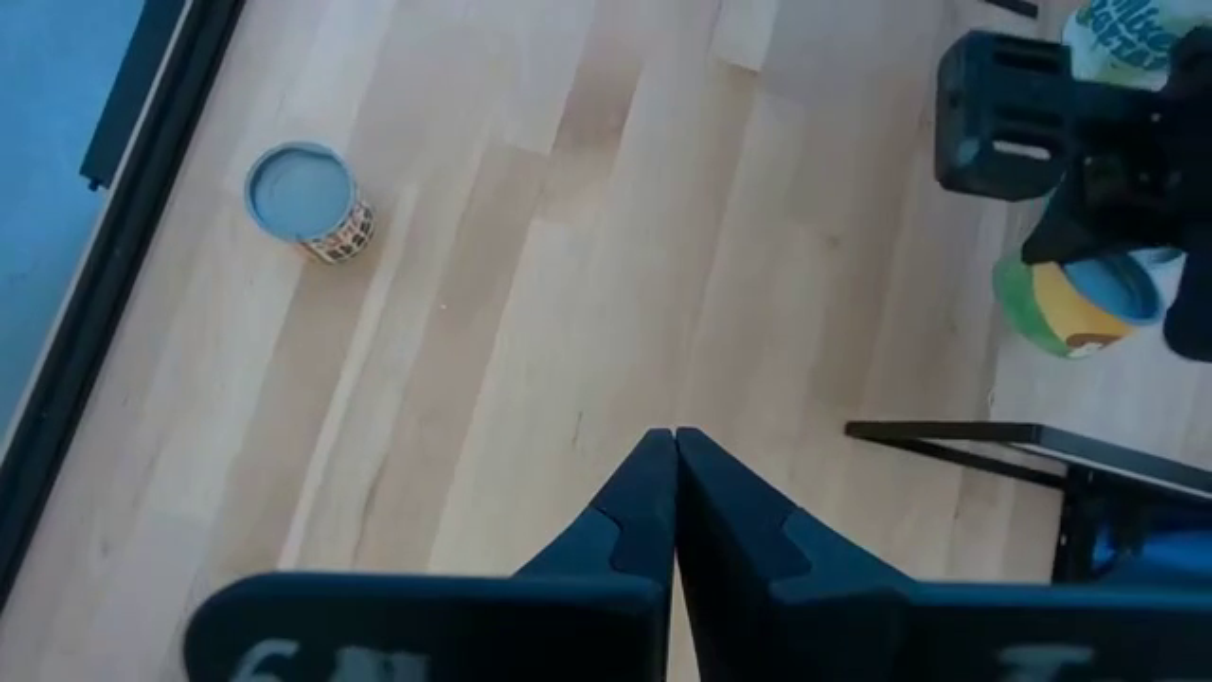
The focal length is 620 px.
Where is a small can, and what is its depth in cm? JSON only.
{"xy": [305, 201], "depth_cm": 38.2}
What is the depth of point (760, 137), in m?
0.490
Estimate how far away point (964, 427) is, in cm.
33.9
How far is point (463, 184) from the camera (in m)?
0.451
